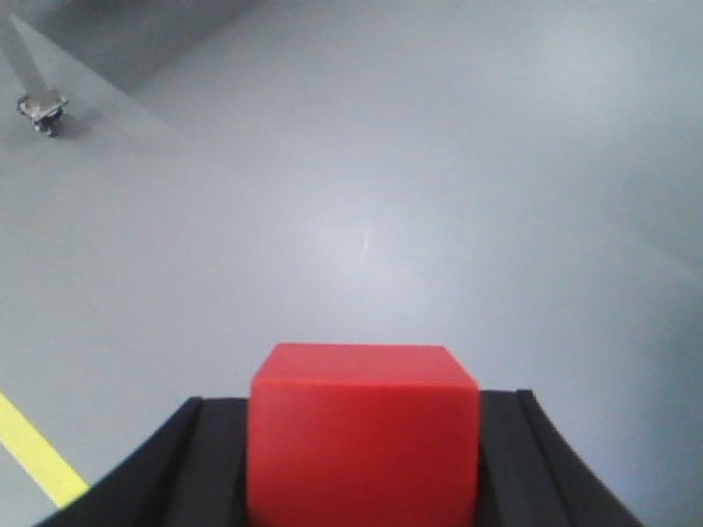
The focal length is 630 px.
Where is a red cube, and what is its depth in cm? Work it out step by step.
Location: (364, 432)
Opposite edges: (247, 472), (475, 477)
Size in the image = sqrt((475 - 247)^2 + (477 - 472)^2) = 228 px
Real size: about 3.8 cm
Depth = focal length * real size / size in the image = 630 * 3.8 / 228 = 10.5 cm
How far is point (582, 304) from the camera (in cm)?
126.8
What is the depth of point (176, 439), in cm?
10.9
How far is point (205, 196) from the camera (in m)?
1.391
